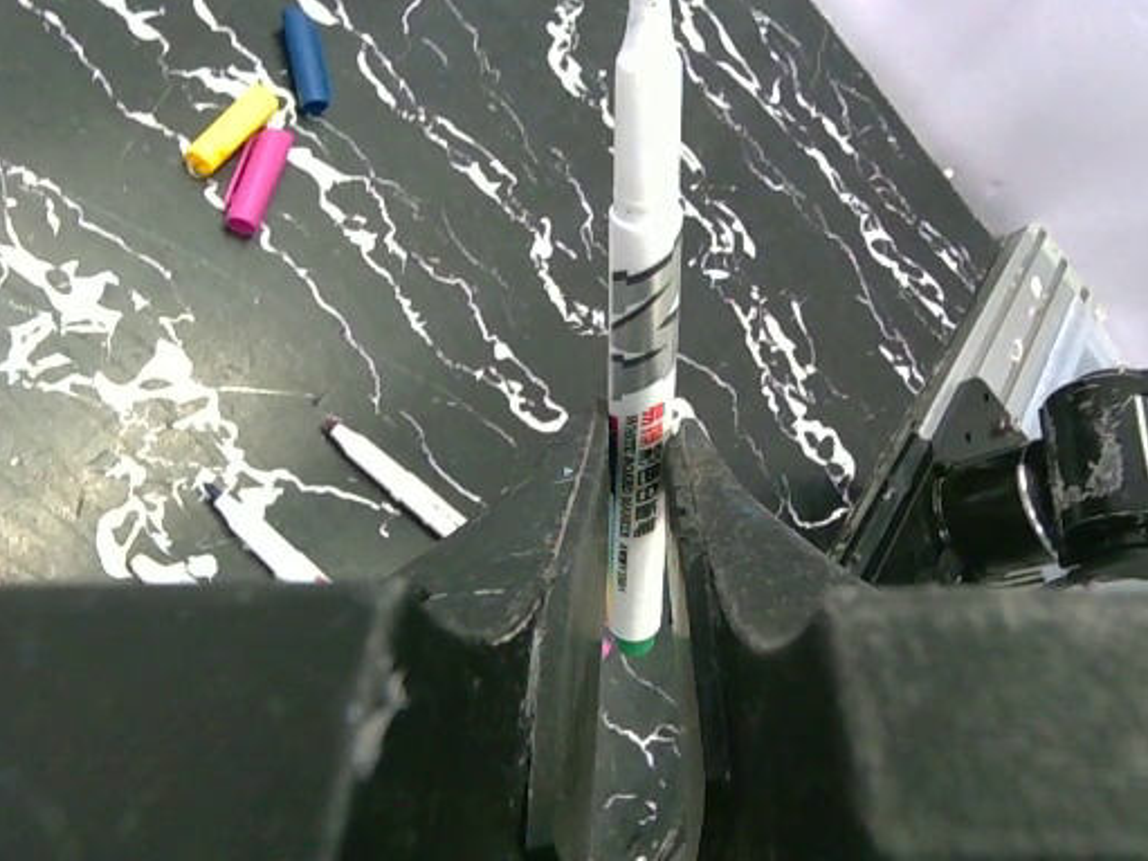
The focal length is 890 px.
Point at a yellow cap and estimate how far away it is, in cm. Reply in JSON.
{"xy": [246, 118], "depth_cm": 31.8}
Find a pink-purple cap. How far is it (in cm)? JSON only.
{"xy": [261, 165], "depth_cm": 31.5}
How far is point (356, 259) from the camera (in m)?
0.335
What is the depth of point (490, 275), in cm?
36.8
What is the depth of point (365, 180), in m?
0.349
